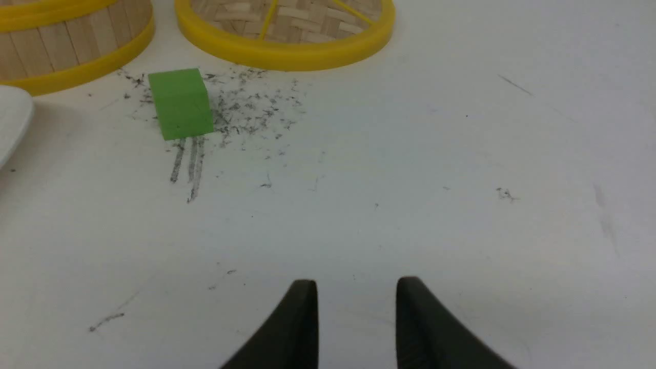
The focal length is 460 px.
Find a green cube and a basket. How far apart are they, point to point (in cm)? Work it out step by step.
Green cube: pixel (181, 98), depth ≈ 31.1 cm
Basket: pixel (72, 40), depth ≈ 34.7 cm
Gap in the image plane ≈ 10.6 cm
Depth gap = 34.7 - 31.1 = 3.6 cm
Total distance = √(gap in the image plane² + depth gap²) = √(10.6² + 3.6²) = 11.2 cm
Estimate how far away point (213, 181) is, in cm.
30.2
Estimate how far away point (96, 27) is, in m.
0.357
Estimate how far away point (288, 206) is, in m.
0.291
